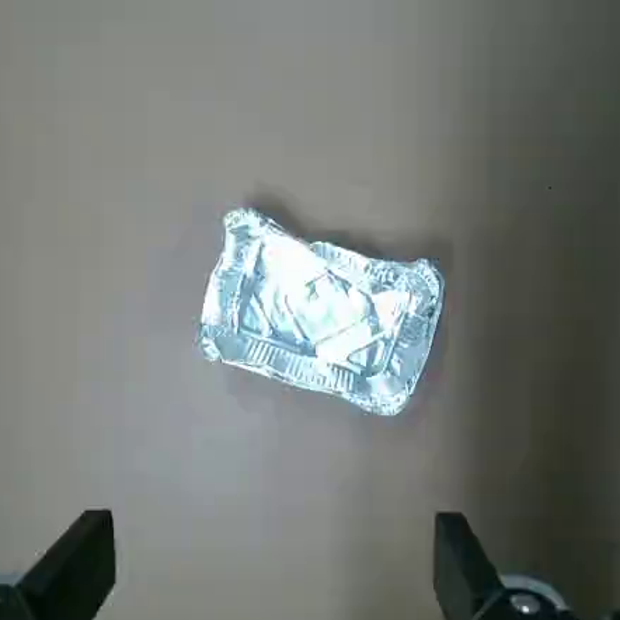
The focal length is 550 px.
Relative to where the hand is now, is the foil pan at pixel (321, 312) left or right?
right
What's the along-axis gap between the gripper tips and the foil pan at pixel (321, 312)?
~16.3 inches
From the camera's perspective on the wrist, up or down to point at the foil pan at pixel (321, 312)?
up
